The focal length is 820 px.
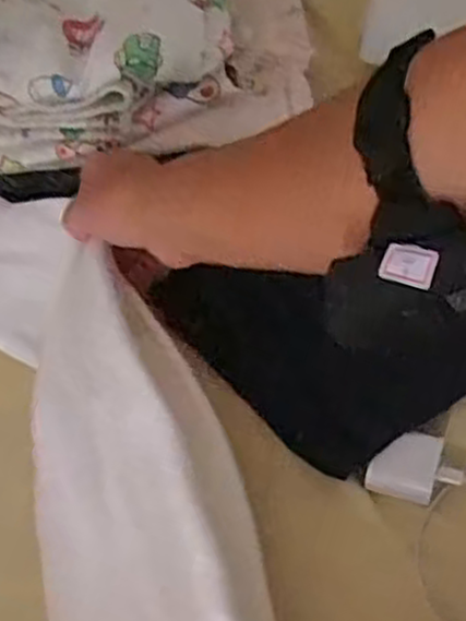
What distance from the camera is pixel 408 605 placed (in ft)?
1.572

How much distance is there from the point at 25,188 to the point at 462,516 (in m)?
0.384

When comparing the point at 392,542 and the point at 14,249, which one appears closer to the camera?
the point at 392,542

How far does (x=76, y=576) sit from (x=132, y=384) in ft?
0.377

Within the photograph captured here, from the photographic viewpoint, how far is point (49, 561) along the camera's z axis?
46.9cm

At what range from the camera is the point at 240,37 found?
610mm

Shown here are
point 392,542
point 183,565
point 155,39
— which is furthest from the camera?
point 155,39

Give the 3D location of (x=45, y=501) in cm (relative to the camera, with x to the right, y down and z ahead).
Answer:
(-11.2, 11.5, 48.8)

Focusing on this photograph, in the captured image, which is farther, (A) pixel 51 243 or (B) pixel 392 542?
(A) pixel 51 243

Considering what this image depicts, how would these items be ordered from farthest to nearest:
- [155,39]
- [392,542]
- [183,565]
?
[155,39] → [392,542] → [183,565]

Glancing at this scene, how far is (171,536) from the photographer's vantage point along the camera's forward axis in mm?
436

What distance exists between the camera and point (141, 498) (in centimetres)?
45.5

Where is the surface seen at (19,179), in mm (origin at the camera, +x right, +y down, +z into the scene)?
(-151, -89, 621)

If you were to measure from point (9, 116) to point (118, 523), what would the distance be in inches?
11.36

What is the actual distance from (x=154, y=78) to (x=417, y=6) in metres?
0.232

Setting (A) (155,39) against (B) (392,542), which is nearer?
(B) (392,542)

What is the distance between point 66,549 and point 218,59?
0.325 metres

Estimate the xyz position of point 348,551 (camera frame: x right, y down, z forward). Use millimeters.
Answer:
(72, 150, 495)

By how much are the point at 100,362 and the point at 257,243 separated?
13.6 centimetres

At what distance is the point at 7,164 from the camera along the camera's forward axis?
0.603 m

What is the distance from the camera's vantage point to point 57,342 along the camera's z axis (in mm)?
517

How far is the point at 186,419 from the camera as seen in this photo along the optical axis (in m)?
0.476

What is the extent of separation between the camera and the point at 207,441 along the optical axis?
0.475 m
